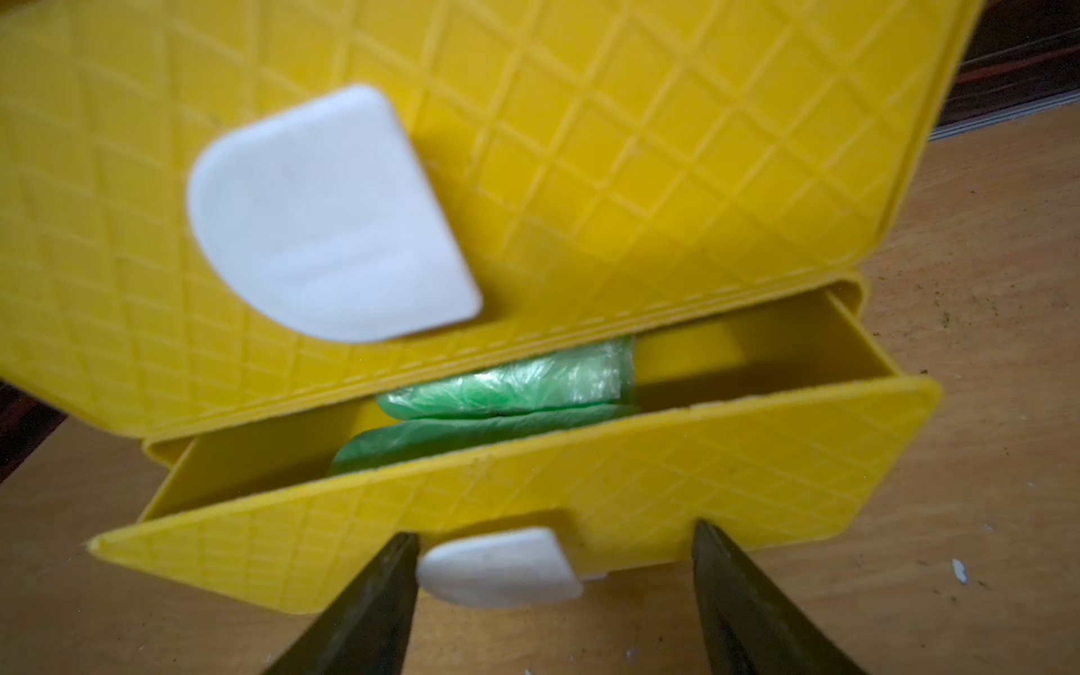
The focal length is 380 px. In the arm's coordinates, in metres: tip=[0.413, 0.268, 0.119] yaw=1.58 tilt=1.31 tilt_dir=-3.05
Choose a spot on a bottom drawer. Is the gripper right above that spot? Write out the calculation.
Bottom drawer: pixel (298, 526)
Going straight down, the gripper lands at: (549, 550)
Error right in the picture ≈ -0.055 m
Error up in the picture ≈ 0.002 m
Picture right, in the arm's axes = (cos(yaw), sin(yaw)) = (cos(1.58), sin(1.58)) = (-0.009, 1.000)
Picture up, in the arm's axes = (-sin(yaw), cos(yaw)) = (-1.000, -0.009)
Move = error right × picture right + error up × picture up = -0.055 × (-0.009, 1.000) + 0.002 × (-1.000, -0.009) = (-0.002, -0.055) m
New position = tip + move = (0.413, 0.268) + (-0.002, -0.055) = (0.411, 0.213) m
Length of the move = √((-0.002)² + (-0.055)²) = 0.055 m
Lined up (within 0.02 m)? 0.055 ≥ 0.02, so no
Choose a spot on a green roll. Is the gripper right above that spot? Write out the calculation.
Green roll: pixel (496, 397)
Going straight down, the gripper lands at: (549, 550)
Error right in the picture ≈ -0.010 m
Error up in the picture ≈ 0.031 m
Picture right, in the arm's axes = (cos(yaw), sin(yaw)) = (cos(1.58), sin(1.58)) = (-0.009, 1.000)
Picture up, in the arm's axes = (-sin(yaw), cos(yaw)) = (-1.000, -0.009)
Move = error right × picture right + error up × picture up = -0.010 × (-0.009, 1.000) + 0.031 × (-1.000, -0.009) = (-0.031, -0.010) m
New position = tip + move = (0.413, 0.268) + (-0.031, -0.010) = (0.382, 0.258) m
Length of the move = √((-0.031)² + (-0.010)²) = 0.033 m
Lined up (within 0.02 m)? 0.033 ≥ 0.02, so no
